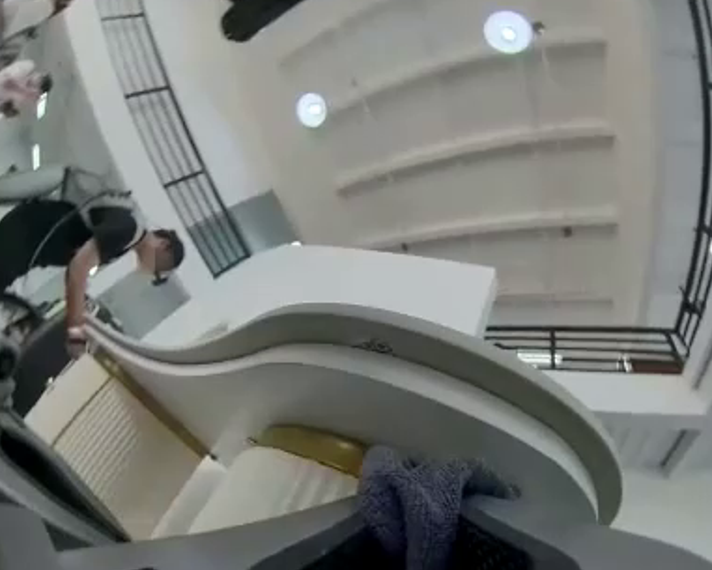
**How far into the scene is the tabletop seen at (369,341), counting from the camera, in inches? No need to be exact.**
5 inches

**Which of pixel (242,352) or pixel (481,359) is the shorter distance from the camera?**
pixel (481,359)

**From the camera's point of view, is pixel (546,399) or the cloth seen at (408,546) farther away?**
pixel (546,399)

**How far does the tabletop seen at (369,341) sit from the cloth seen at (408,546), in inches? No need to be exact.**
3 inches

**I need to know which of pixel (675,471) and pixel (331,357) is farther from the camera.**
pixel (675,471)

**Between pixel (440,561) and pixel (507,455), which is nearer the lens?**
pixel (440,561)

